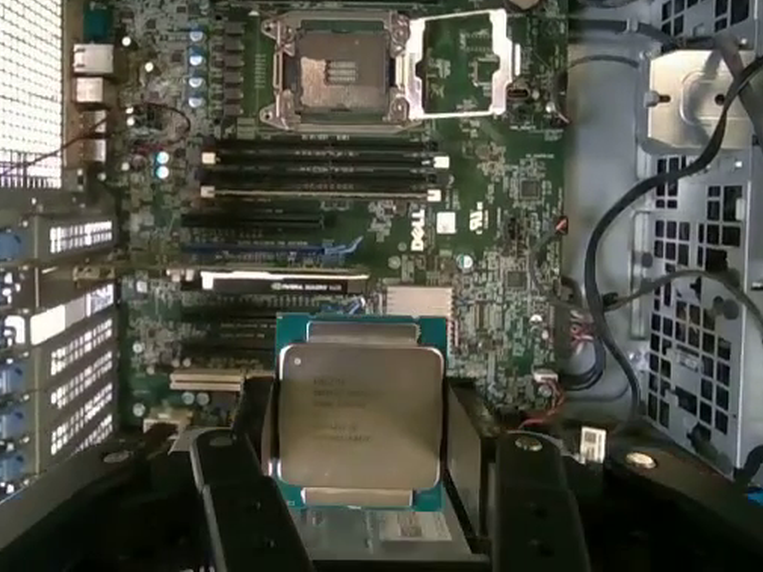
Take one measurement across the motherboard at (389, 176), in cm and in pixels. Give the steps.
Physical size ~ 29.5 cm
Opposite edges: (103, 176), (562, 176)
Size in the image = 562 - 103 = 459 px
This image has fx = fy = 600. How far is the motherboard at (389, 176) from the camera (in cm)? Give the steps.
Distance = focal length * physical size / size in the image = 600 * 29.5 / 459 = 38.6 cm
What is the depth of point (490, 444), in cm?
12.0
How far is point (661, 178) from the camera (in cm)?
35.2
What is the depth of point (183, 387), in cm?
37.6
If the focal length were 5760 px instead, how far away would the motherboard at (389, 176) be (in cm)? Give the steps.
Distance = focal length * physical size / size in the image = 5760 * 29.5 / 459 = 370.2 cm
